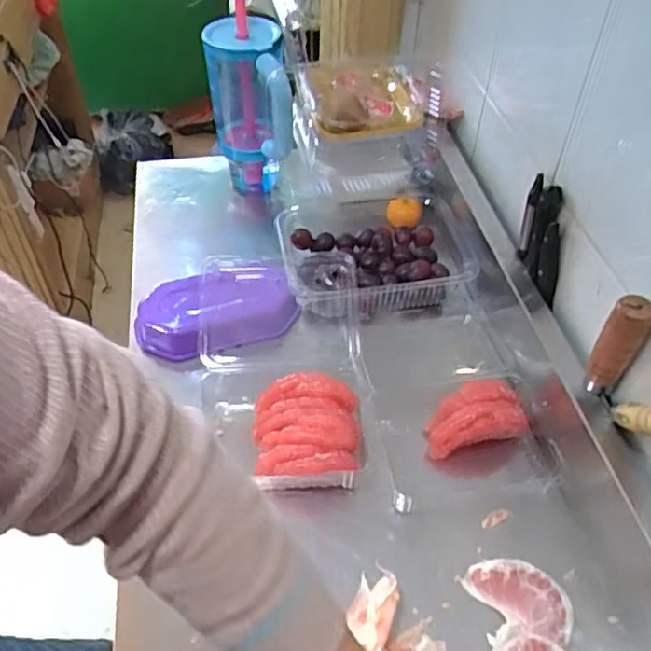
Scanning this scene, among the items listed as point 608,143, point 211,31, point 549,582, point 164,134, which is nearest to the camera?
point 549,582

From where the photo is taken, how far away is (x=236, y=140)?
0.947 m

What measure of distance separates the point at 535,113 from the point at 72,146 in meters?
1.425

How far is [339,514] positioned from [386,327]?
0.833ft

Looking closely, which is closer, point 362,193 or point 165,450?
point 165,450

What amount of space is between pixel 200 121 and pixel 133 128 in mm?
283

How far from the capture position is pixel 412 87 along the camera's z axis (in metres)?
0.883

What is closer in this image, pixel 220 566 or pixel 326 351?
pixel 220 566

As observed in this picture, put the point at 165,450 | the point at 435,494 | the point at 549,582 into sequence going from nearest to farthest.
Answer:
1. the point at 165,450
2. the point at 549,582
3. the point at 435,494

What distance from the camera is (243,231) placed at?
3.119 feet

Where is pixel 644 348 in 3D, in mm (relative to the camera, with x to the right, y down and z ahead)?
(266, 19, 527)

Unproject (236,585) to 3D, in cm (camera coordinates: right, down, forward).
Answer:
(-4.8, 13.9, 33.8)

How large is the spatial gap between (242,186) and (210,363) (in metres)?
0.361

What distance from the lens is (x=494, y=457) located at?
25.35 inches

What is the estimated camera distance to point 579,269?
625 millimetres

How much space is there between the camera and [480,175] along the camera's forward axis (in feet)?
2.857

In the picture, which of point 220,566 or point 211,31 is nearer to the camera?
point 220,566

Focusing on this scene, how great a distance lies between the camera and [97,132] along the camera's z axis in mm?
2200

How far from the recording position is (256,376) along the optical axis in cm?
66.6

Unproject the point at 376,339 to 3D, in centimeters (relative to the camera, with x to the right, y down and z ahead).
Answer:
(6.2, 1.6, 76.5)

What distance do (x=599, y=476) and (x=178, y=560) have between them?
1.383 ft

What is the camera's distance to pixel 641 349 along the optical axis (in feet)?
1.726

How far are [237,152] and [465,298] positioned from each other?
38.4 centimetres
